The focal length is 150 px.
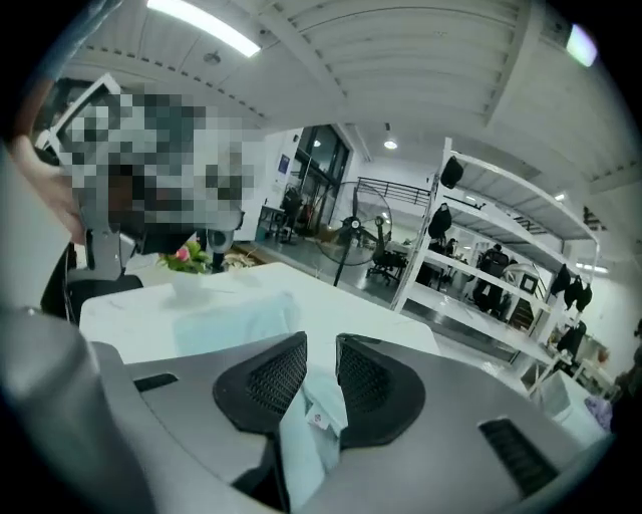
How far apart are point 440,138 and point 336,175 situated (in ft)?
13.61

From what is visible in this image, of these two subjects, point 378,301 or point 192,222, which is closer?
point 192,222

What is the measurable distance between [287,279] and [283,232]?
148.03 inches

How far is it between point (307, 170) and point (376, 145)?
3.59 meters

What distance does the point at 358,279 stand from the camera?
238.4 cm

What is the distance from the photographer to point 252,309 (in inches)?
13.20

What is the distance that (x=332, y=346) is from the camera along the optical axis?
0.30 m

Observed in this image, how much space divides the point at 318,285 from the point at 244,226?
2.64 metres

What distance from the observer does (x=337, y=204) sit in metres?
1.42

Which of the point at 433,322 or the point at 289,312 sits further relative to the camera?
the point at 433,322

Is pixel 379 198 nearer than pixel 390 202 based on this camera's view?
Yes

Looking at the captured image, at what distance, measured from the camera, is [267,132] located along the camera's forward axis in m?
2.53

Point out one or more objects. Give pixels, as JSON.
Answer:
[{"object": "small white label", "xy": [323, 416]}]

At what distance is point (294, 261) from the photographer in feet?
7.95

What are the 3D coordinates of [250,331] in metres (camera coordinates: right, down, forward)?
(-0.142, 0.142, 0.269)

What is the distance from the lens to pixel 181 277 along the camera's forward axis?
261 millimetres

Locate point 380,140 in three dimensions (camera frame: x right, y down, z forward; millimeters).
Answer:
(2362, -4831, 4942)

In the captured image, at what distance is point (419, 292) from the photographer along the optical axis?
120.8cm
